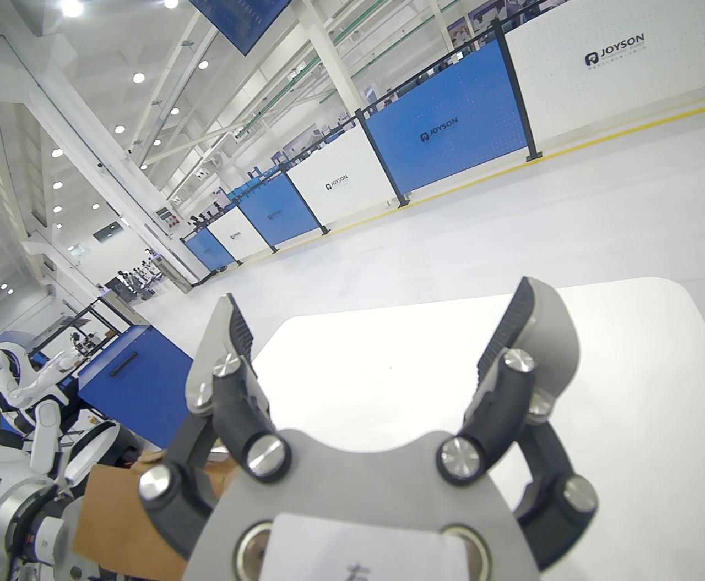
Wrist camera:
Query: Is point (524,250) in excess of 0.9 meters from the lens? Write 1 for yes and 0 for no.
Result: 1
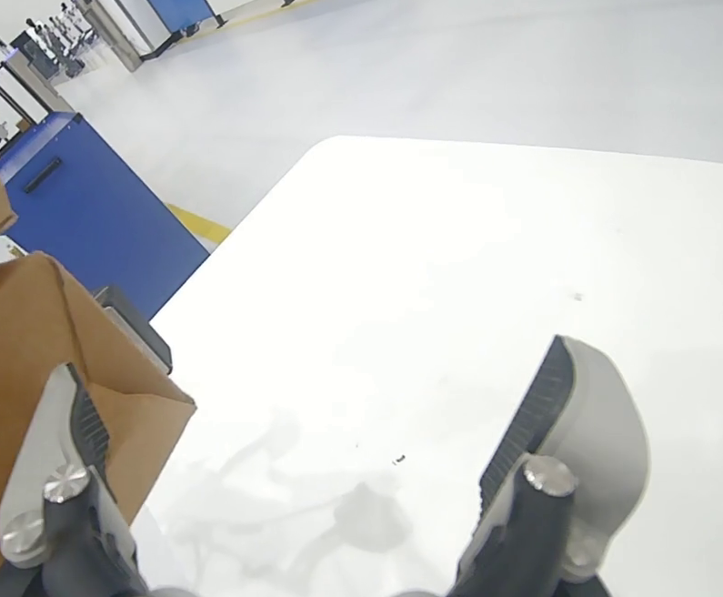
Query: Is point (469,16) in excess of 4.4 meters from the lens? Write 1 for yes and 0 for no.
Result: 0
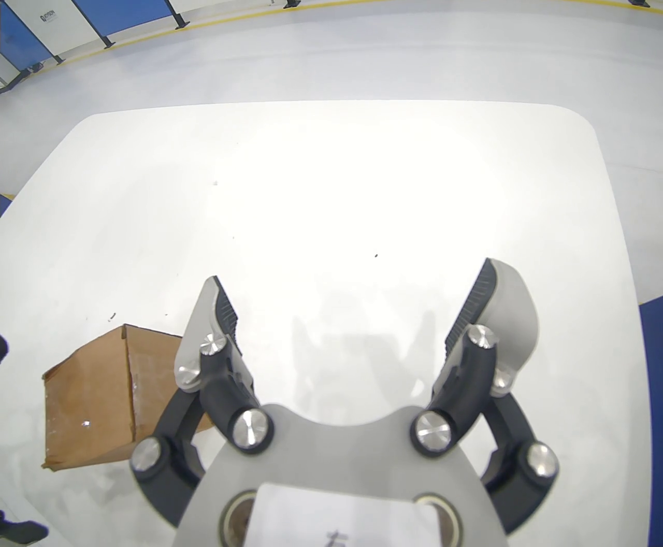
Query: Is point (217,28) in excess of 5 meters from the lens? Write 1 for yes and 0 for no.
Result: 0
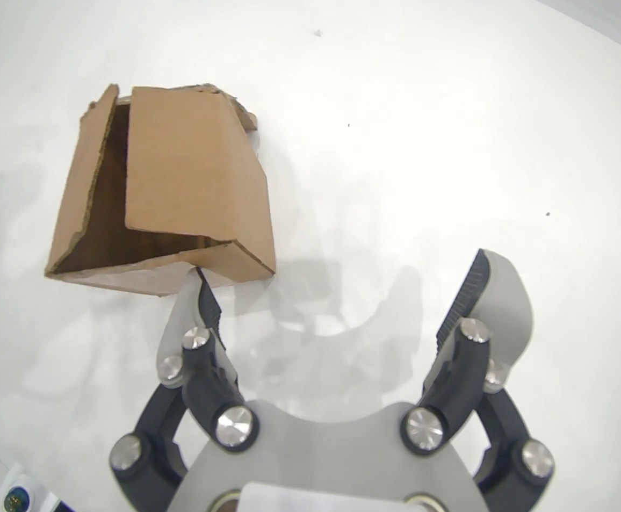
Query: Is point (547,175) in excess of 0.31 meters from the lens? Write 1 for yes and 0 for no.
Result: 0
